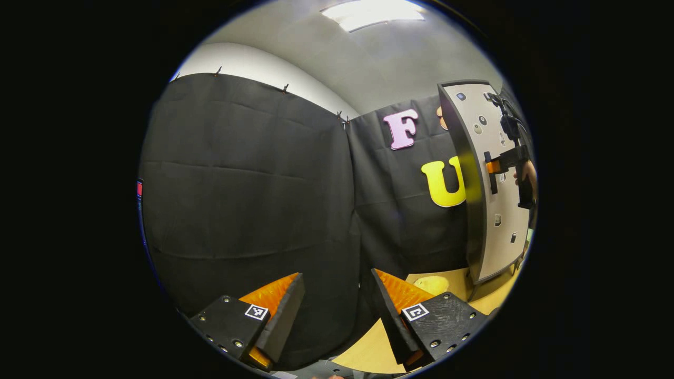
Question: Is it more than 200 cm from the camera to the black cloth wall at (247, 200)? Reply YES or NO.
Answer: NO

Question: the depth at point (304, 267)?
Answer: 107.2 cm

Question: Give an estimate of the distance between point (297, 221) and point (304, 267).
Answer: 38.2 cm

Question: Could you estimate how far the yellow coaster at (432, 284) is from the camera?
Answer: 54.8 cm

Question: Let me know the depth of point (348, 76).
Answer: 231.4 cm

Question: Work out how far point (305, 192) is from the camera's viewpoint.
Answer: 122.8 cm

